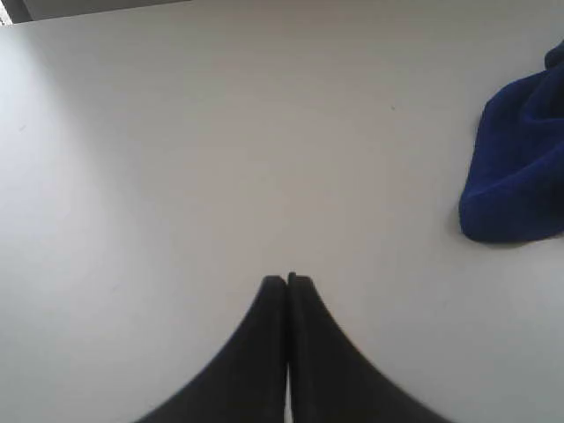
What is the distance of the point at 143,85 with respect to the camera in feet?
1.570

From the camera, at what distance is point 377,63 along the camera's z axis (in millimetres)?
472

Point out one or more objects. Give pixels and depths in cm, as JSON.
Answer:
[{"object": "blue towel", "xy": [521, 167], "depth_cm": 31.8}]

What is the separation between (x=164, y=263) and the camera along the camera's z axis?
0.287 m

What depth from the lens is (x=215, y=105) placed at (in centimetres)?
43.6

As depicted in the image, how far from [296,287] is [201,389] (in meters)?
0.044

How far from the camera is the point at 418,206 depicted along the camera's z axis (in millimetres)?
308

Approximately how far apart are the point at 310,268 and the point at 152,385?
0.364 feet

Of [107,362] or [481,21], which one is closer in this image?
[107,362]

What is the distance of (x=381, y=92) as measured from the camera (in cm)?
42.7

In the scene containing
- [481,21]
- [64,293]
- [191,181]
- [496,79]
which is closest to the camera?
[64,293]

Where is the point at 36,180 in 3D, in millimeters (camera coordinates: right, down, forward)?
(-203, -10, 364)

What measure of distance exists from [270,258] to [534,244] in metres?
0.168

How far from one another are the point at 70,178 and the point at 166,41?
27.5 centimetres

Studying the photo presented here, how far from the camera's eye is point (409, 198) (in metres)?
0.315

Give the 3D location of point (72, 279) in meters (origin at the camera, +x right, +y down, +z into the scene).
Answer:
(-0.135, 0.057, 0.284)

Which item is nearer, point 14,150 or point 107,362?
point 107,362

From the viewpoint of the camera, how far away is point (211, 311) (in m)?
0.258
